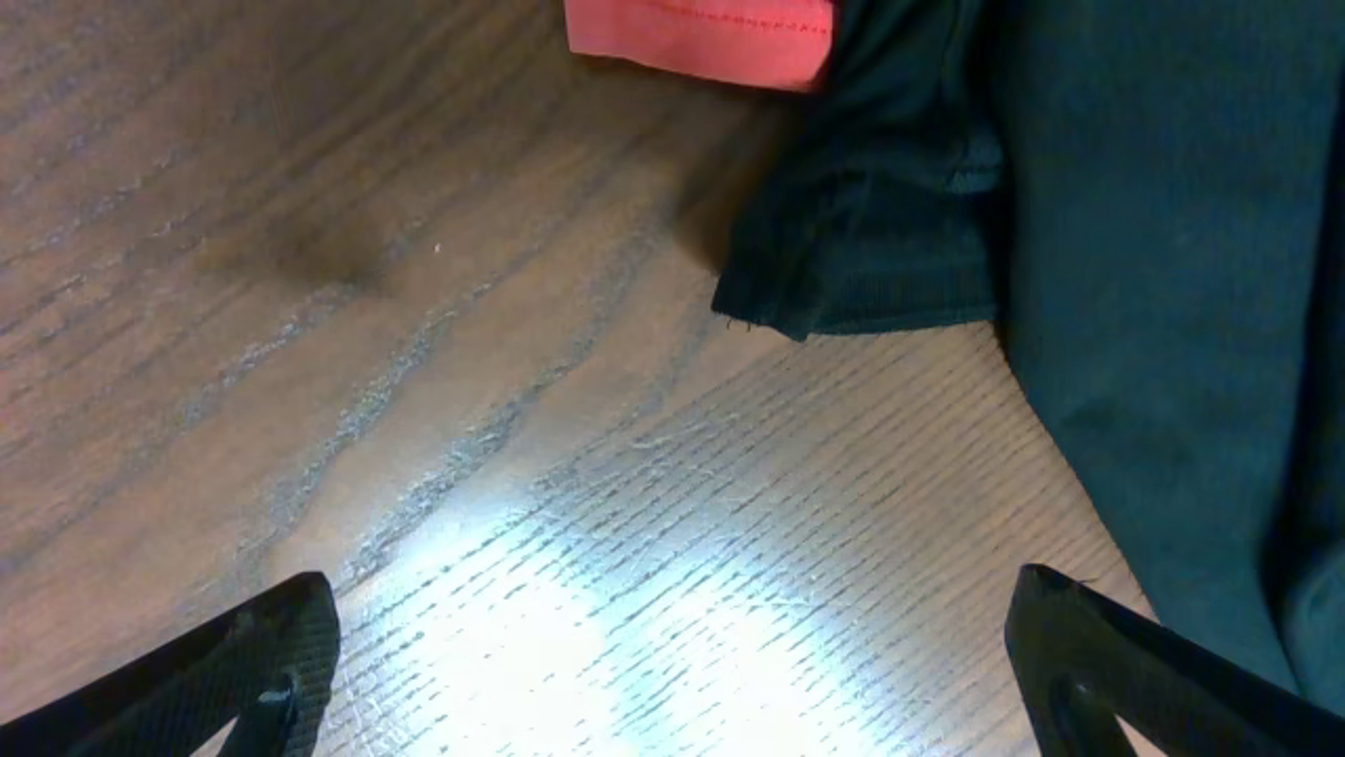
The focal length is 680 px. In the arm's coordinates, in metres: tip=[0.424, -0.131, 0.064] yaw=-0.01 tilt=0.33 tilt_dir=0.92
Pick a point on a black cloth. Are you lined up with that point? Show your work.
Black cloth: pixel (1165, 101)
Spot straight below the gripper: (606, 466)
Gap right in the image ~ 0.116 m
Gap up in the image ~ 0.084 m
Image right, in the arm's axes = (cos(yaw), sin(yaw)) = (cos(-0.01), sin(-0.01)) = (1.000, -0.010)
Image up, in the arm's axes = (-sin(yaw), cos(yaw)) = (0.010, 1.000)
Move = gap right * image right + gap up * image up = 0.116 * (1.000, -0.010) + 0.084 * (0.010, 1.000) = (0.117, 0.083) m
Target = tip + move = (0.424, -0.131) + (0.117, 0.083) = (0.541, -0.048) m
Length of the move = sqrt(0.117**2 + 0.083**2) = 0.143 m
Lined up (within 0.02 m)? 0.143 >= 0.02, so no
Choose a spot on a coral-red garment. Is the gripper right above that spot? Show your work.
Coral-red garment: pixel (753, 43)
Spot straight below the gripper: (606, 466)
Gap right in the image ~ 0.029 m
Gap up in the image ~ 0.095 m
Image right, in the arm's axes = (cos(yaw), sin(yaw)) = (cos(-0.01), sin(-0.01)) = (1.000, -0.010)
Image up, in the arm's axes = (-sin(yaw), cos(yaw)) = (0.010, 1.000)
Move = gap right * image right + gap up * image up = 0.029 * (1.000, -0.010) + 0.095 * (0.010, 1.000) = (0.030, 0.095) m
Target = tip + move = (0.424, -0.131) + (0.030, 0.095) = (0.454, -0.036) m
Length of the move = sqrt(0.030**2 + 0.095**2) = 0.100 m
Lined up (within 0.02 m)? 0.100 >= 0.02, so no
